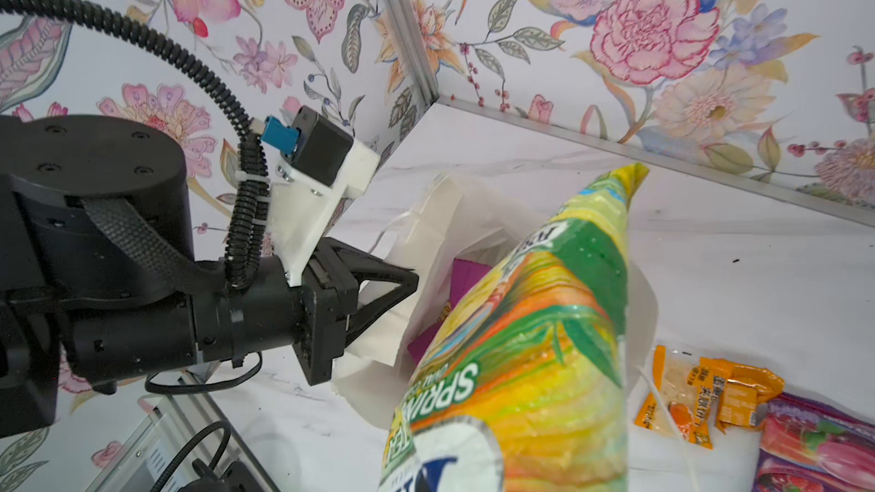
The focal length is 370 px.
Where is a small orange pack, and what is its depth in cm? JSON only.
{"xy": [704, 386], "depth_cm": 41.7}
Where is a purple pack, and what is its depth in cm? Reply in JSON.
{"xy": [841, 487], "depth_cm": 34.2}
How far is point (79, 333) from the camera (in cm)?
17.2
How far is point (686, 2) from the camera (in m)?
0.455
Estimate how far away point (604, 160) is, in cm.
62.7
